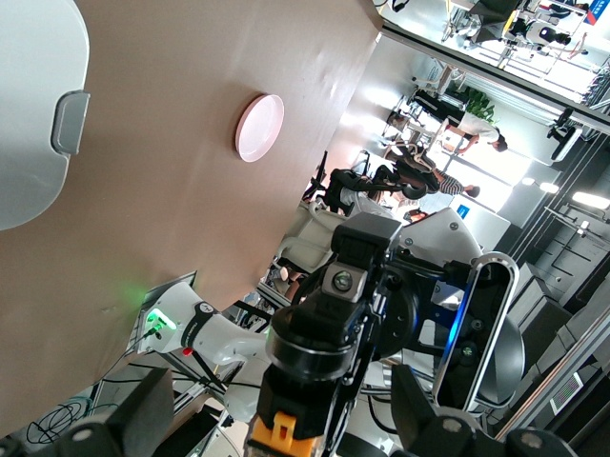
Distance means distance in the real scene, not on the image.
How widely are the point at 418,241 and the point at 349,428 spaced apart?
0.428 meters

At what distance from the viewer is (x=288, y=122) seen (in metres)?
1.114

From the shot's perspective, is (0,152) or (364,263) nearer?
(364,263)

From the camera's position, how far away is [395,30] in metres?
1.328

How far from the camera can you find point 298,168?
1382 mm

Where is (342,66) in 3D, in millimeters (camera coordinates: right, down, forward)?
(116, -559, 1233)

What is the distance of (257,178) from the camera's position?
1.133 m

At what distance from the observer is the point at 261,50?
2.662 ft

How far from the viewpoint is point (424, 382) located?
0.822 feet

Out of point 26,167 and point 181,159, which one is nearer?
point 26,167

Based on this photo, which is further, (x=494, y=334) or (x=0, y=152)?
(x=0, y=152)

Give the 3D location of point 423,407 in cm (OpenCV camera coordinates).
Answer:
(3.6, 5.5, 11.5)

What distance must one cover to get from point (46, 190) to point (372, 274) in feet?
1.144

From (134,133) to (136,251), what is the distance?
28.7 centimetres

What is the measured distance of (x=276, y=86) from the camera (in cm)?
94.5

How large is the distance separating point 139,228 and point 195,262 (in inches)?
12.29

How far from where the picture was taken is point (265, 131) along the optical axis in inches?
39.18

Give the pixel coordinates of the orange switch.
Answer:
[282,435]
